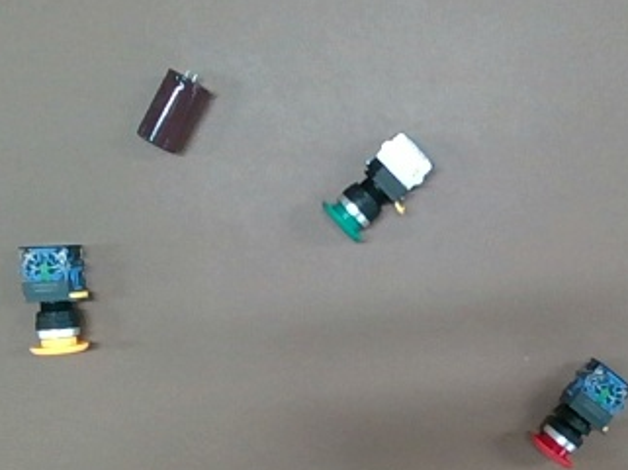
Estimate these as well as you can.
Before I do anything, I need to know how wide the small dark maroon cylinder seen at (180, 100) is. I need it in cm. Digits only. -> 3.3
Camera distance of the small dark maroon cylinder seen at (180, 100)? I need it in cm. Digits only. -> 51.5
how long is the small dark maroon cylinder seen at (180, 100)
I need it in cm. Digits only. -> 5.4
